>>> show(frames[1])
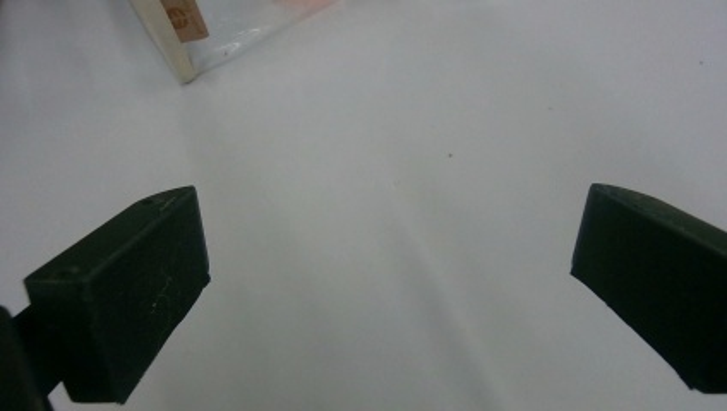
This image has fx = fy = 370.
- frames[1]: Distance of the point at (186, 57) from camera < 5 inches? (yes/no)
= no
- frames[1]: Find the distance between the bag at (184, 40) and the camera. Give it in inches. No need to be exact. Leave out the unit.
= 9
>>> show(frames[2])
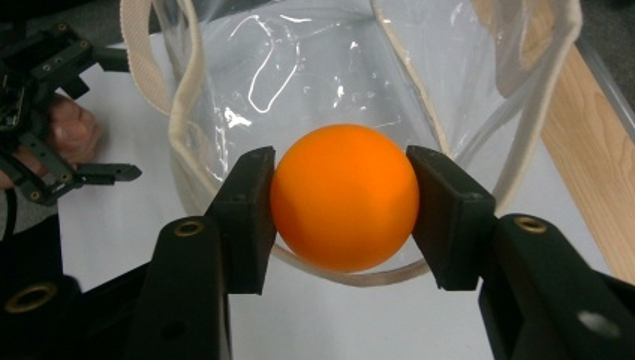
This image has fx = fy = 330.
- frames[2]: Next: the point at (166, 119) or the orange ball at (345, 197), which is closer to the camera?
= orange ball at (345, 197)
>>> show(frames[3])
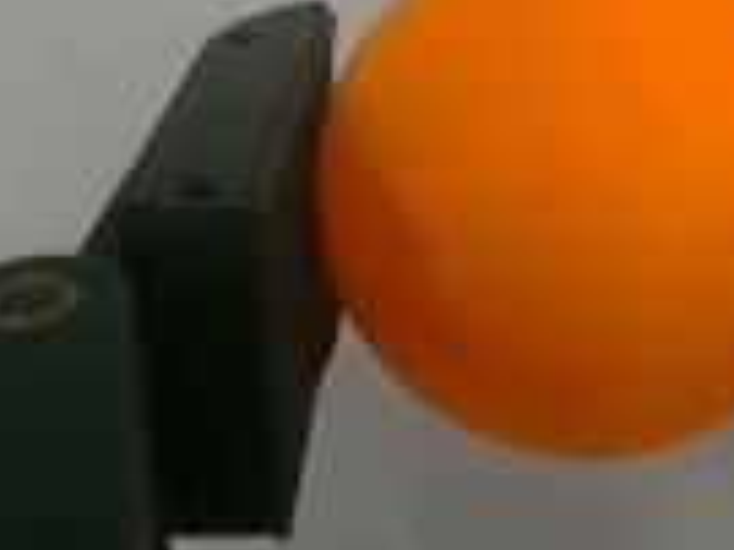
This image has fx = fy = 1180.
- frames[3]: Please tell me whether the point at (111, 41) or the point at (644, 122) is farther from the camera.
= point at (111, 41)
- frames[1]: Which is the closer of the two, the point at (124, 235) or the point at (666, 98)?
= point at (124, 235)
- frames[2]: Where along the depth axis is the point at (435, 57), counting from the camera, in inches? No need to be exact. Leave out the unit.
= 14
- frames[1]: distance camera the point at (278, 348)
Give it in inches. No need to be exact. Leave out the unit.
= 7
